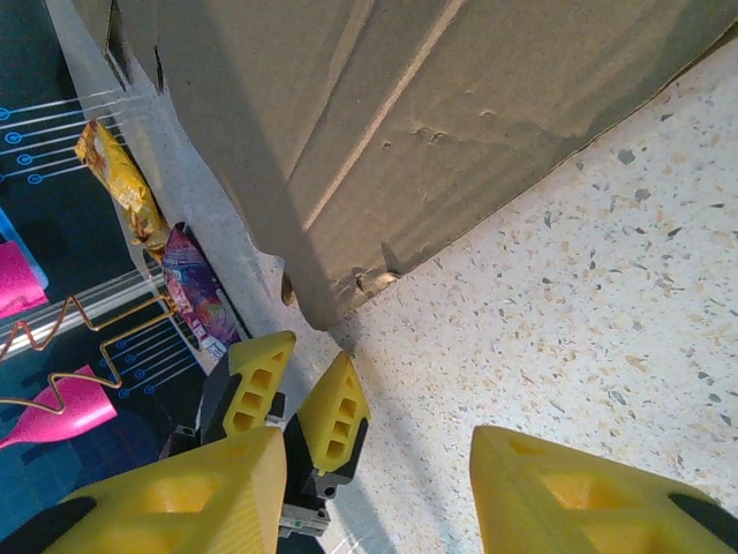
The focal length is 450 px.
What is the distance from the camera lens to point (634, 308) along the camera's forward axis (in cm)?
12.4

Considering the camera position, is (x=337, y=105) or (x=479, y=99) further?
(x=337, y=105)

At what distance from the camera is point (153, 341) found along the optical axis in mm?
878

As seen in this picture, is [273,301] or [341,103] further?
[273,301]

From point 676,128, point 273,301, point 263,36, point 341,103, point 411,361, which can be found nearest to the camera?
point 676,128

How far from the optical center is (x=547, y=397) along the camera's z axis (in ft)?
0.55

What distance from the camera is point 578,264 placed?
0.431 ft

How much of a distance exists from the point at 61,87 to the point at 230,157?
0.42m

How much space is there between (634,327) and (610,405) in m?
0.03

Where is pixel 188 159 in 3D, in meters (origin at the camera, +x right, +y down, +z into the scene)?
(-0.143, -0.096, 0.353)

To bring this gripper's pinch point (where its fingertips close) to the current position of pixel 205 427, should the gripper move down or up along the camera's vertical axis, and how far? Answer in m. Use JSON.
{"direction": "down", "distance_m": 0.036}

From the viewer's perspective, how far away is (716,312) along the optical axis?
4.25 inches

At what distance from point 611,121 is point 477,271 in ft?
0.24

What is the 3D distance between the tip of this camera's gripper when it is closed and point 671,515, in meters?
0.05

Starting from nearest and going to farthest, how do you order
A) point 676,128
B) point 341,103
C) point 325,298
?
point 676,128
point 341,103
point 325,298

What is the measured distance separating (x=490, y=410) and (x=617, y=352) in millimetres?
75

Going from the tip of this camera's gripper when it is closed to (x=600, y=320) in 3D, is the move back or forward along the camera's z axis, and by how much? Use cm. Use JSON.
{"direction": "forward", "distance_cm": 4.1}

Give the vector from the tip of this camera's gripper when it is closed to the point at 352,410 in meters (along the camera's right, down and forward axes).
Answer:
(-0.012, 0.038, 0.161)

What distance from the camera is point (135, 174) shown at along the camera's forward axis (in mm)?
482

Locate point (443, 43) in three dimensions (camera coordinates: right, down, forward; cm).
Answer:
(2.0, -6.7, 12.5)

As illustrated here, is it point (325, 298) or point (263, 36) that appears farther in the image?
point (325, 298)

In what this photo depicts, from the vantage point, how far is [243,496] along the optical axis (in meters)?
0.07

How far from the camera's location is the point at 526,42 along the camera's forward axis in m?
0.11

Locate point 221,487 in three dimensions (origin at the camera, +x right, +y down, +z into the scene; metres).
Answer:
(-0.022, 0.031, 0.067)

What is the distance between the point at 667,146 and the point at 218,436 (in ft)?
0.69

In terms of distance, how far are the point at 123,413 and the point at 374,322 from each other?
0.74 meters

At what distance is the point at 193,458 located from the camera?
75 mm
